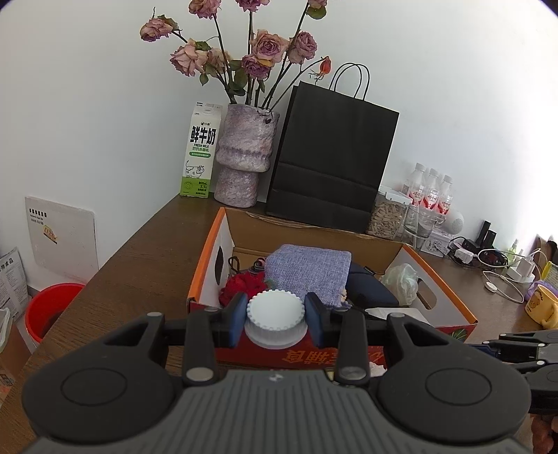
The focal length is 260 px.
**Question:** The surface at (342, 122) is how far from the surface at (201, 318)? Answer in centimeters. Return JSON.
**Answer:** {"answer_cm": 57.3}

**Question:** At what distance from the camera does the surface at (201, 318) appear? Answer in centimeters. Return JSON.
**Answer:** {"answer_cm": 9.1}

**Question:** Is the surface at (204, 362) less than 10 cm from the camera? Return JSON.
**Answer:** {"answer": true}

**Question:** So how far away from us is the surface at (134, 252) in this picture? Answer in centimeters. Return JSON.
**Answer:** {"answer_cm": 34.8}

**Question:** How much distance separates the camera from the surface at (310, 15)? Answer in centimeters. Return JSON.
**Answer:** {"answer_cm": 33.8}

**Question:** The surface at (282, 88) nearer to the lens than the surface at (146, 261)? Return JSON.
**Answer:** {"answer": false}

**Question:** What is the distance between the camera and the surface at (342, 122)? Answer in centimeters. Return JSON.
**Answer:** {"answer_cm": 55.2}

